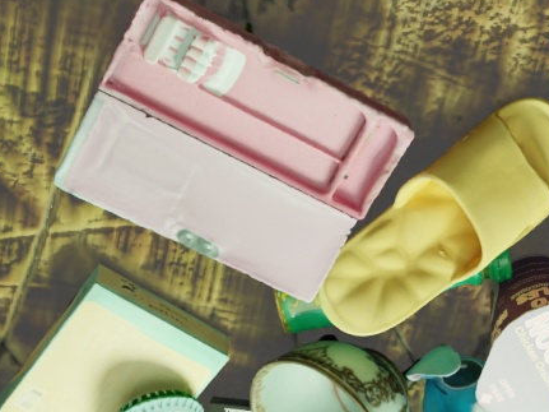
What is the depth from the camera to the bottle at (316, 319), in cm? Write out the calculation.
Edges: (278, 314), (511, 273)
Physical size across the view ≈ 21.1 cm
Size in pixels = √((511 − 278)² + (314 − 273)²) = 237 px
Focal length ≈ 1170 px
Distance from the camera = focal length × physical size ÷ size in pixels = 1170 × 21.1 ÷ 237 = 104.2 cm
